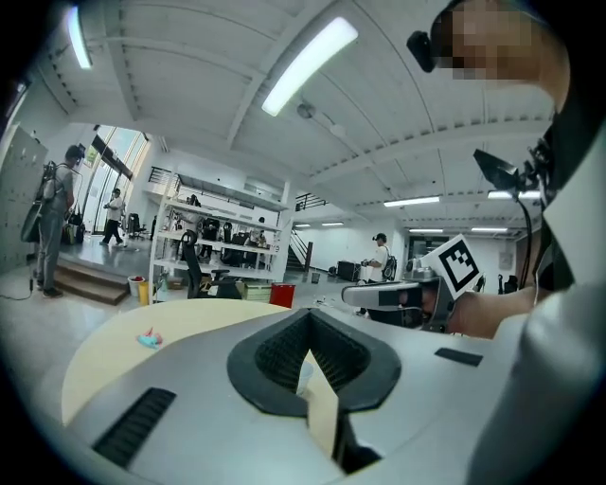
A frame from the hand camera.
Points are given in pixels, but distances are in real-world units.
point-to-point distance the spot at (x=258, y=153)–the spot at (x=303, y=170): 1.04 m
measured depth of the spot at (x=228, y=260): 2.66 m
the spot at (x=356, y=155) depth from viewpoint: 2.23 m
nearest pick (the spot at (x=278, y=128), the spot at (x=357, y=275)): the spot at (x=278, y=128)
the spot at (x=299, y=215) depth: 5.82 m
